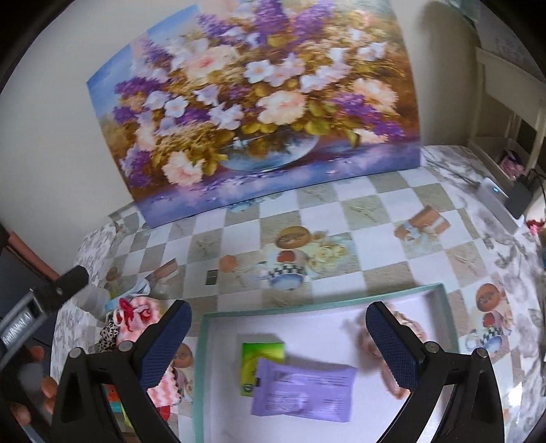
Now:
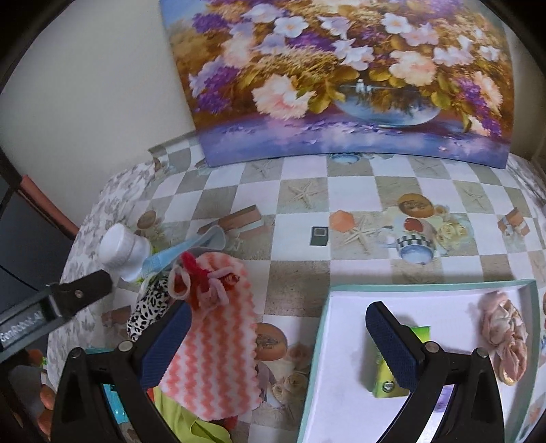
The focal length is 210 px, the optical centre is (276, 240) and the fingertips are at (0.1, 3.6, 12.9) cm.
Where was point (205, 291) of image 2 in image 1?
[132, 321]
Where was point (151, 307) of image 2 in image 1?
[108, 333]
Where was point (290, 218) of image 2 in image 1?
[194, 266]
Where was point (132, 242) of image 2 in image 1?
[96, 292]
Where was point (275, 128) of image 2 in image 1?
[185, 193]
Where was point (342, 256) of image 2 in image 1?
[226, 291]
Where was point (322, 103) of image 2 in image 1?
[212, 166]
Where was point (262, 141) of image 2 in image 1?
[179, 205]
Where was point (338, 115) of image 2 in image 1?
[226, 172]
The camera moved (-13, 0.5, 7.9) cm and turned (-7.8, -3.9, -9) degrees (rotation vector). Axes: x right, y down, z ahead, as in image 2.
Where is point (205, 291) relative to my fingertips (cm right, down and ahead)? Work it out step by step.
In image 1: (132, 321)
Lens distortion: too large to triangulate
Estimated depth ≈ 15.7 cm
Right of the camera ≈ -5.6 cm
Down from the camera ≈ 4.1 cm
From the fingertips = (right, down, depth) - fingertips = (-5.6, 4.1, 15.7) - (0.1, 3.6, 12.9) = (-5.7, 0.5, 2.8) cm
Would the fingertips close on that exact spot? no
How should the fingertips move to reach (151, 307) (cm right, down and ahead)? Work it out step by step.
In image 1: (108, 333)
Lens distortion: too large to triangulate
Estimated depth ≈ 15.5 cm
Right of the camera ≈ -11.0 cm
Down from the camera ≈ 6.0 cm
From the fingertips = (right, down, depth) - fingertips = (-11.0, 6.0, 15.5) - (0.1, 3.6, 12.9) = (-11.1, 2.4, 2.6) cm
Would the fingertips close on that exact spot? no
